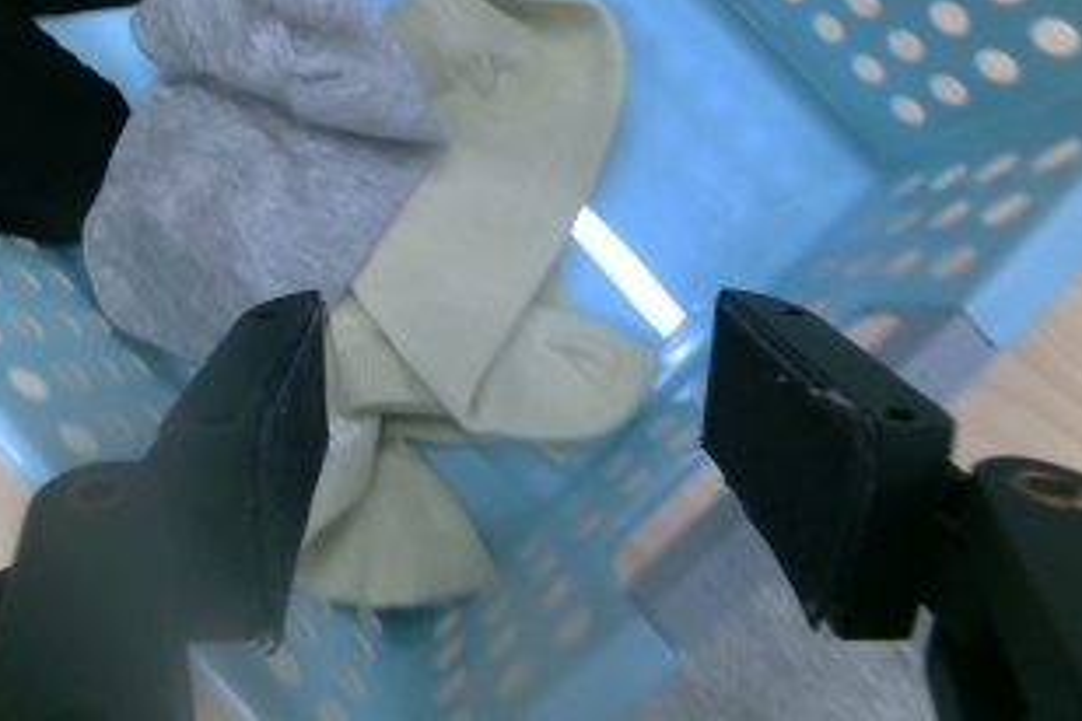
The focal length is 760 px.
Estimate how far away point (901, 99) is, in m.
0.197
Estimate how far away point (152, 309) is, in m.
0.198
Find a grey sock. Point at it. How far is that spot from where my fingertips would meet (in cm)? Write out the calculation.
Where the fingertips would meet: at (510, 344), depth: about 11.2 cm
Grey sock: at (278, 141), depth: about 20.7 cm
Ahead = object depth - fingertip depth = 20.7 - 11.2 = 9.5 cm
Right of the fingertips: about -5.6 cm
Down from the fingertips: about -5.0 cm
Distance = sqrt(ahead^2 + right^2 + down^2) = sqrt(9.5^2 + (-5.6)^2 + (-5.0)^2) = 12.1 cm
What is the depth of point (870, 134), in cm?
21.5
